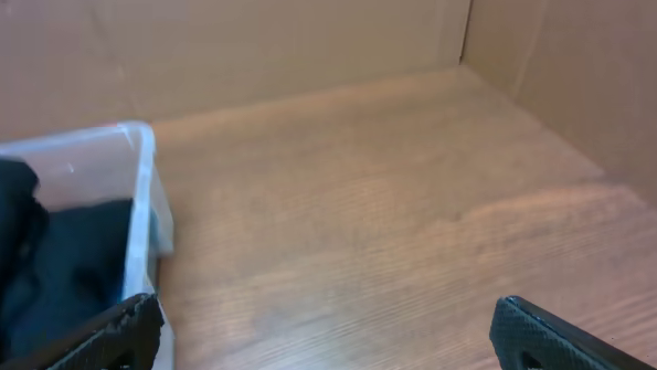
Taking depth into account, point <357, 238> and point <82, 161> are 0.332 metres apart.
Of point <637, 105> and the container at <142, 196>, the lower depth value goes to the container at <142, 196>.
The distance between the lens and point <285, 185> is 0.515 metres.
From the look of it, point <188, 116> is 0.648 metres from the camera.
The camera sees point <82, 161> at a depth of 0.402 metres.
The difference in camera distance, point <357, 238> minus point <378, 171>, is -0.083 metres.
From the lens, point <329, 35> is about 0.646 metres away.
